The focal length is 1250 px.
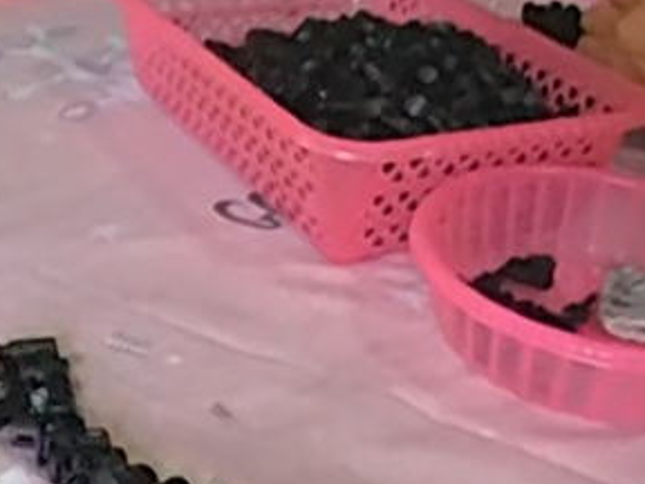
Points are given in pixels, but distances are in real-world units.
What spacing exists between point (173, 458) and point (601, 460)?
0.168 m

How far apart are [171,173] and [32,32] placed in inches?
8.90

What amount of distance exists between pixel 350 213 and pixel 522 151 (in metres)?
0.090

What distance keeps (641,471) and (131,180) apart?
0.313 m

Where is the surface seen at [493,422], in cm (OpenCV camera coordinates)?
(7.0, 7.3, 51.0)

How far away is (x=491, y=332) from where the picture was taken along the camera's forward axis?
500 millimetres

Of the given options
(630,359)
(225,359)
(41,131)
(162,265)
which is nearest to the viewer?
(630,359)

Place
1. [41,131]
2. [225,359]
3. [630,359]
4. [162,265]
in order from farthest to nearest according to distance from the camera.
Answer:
[41,131]
[162,265]
[225,359]
[630,359]

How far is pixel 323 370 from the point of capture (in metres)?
0.526

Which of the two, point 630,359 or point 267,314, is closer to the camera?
point 630,359

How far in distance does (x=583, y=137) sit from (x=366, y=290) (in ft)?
0.425

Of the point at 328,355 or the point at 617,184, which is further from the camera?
the point at 617,184

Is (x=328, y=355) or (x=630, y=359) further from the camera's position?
(x=328, y=355)

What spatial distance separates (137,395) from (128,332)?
4.4 centimetres

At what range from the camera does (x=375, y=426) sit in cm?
49.5

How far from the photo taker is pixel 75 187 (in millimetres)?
649

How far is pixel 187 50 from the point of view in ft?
2.177

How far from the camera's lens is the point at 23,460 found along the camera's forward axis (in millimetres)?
450

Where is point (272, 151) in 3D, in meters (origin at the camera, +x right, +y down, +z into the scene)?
(-0.025, -0.045, 0.615)

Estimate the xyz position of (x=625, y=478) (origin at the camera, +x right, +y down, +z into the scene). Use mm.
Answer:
(117, 91, 482)

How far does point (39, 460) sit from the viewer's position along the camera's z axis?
0.450 m

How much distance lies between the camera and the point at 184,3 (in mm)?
785

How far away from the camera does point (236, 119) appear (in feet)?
2.079
